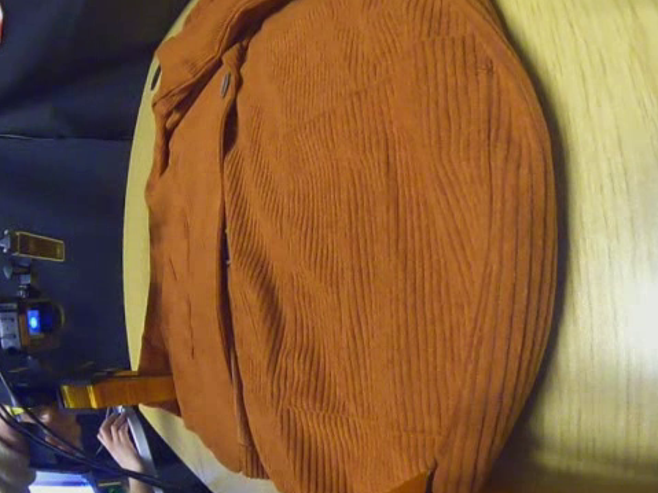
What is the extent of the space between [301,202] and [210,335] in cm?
14.5

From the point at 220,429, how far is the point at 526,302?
273mm

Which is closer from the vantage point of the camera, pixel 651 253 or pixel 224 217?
pixel 651 253

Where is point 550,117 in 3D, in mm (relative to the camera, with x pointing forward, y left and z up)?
(111, -61, 44)

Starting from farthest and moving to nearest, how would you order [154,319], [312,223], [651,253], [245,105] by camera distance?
[154,319]
[245,105]
[312,223]
[651,253]

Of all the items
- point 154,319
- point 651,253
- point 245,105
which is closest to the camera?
point 651,253

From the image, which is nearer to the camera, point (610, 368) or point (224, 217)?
point (610, 368)

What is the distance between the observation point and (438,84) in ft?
0.463

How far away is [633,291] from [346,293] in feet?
0.353

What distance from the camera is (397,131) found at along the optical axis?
6.17 inches

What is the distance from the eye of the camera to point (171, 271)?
40.2 centimetres

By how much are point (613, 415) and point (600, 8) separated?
136 mm

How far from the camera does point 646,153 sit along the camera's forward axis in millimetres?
87

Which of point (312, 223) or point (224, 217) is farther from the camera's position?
point (224, 217)

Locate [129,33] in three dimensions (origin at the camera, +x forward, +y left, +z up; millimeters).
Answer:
(649, 388, 427)

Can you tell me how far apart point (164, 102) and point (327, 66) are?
281 mm

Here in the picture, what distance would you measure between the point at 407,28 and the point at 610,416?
0.562 feet

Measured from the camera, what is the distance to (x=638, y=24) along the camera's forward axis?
0.287ft

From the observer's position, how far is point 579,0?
0.103 metres

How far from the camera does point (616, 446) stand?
3.37 inches

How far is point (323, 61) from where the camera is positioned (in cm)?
20.5

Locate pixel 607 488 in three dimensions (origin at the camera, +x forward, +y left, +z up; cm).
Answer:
(8.5, -7.1, -7.5)

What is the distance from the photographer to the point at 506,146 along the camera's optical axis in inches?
4.52
